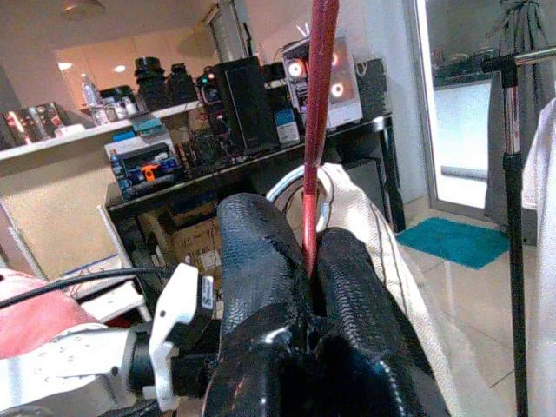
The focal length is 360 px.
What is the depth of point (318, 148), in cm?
7.9
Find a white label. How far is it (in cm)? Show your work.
Location: (207, 297)
Edge pixels: (207, 276), (207, 308)
Span in pixels = 308 - 276 = 32 px
True span ≈ 2.1 cm
Depth = focal length * true span / span in pixels = 360 * 2.1 / 32 = 23.6 cm
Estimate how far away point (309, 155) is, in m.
0.081
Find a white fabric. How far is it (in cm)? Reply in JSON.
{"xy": [539, 173], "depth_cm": 62.5}
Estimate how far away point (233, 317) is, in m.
0.061
